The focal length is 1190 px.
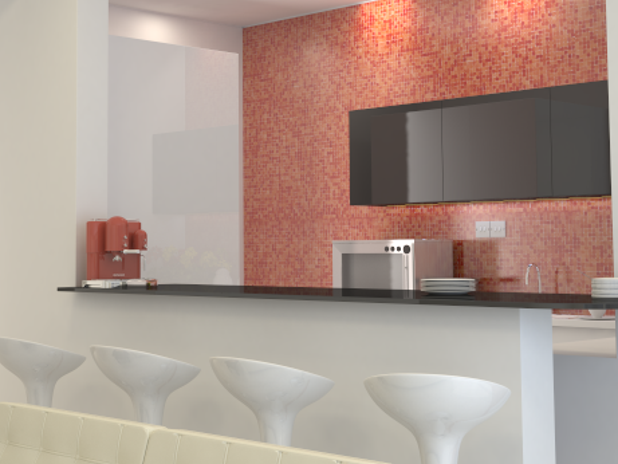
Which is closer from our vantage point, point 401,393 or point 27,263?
point 401,393

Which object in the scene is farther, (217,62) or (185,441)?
(217,62)

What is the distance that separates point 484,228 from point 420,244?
18.2 inches

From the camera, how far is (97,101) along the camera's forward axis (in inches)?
231

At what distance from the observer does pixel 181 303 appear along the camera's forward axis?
5207 millimetres

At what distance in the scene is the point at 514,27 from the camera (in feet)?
25.3

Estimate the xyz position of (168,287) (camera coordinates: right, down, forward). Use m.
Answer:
(-0.66, 0.26, 5.56)

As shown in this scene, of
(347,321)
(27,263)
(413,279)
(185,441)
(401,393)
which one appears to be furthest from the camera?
(413,279)

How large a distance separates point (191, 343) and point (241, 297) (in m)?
0.50

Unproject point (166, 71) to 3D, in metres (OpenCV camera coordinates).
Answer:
(-0.78, -0.88, 6.42)

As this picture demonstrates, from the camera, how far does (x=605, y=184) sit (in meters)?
6.88

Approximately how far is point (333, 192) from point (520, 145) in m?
1.93

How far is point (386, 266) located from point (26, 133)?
9.01 ft

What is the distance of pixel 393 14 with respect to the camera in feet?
27.7

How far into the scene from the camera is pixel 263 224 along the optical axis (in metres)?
9.35

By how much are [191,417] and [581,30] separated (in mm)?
3738

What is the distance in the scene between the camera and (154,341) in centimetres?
534

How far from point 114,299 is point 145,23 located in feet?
12.4

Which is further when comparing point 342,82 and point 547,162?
point 342,82

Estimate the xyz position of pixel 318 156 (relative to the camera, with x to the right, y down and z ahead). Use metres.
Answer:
(0.07, -0.57, 8.93)

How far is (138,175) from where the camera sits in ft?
20.6

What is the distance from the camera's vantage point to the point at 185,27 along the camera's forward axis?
9102mm

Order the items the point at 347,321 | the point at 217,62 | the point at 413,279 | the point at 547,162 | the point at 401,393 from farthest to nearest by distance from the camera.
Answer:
1. the point at 413,279
2. the point at 547,162
3. the point at 217,62
4. the point at 347,321
5. the point at 401,393
